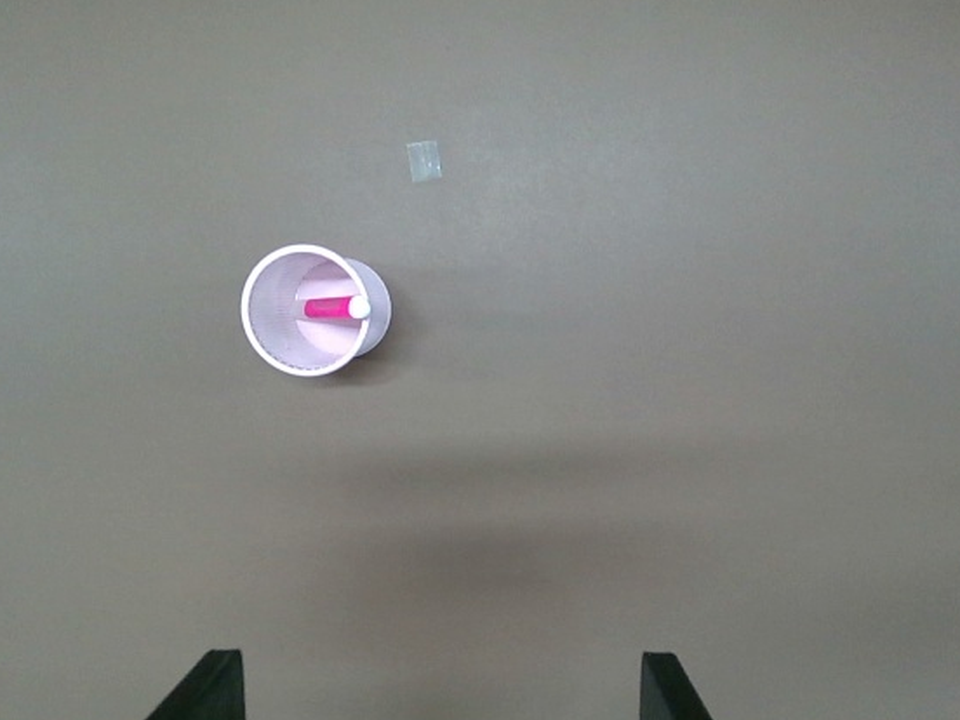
The alignment correction needed for the pink marker seen at 352,308 in the tool frame is 84 millimeters left and 107 millimeters up.
For the fingertips to be even with the pink marker seen at 352,308, the arm must advance 317 millimeters.
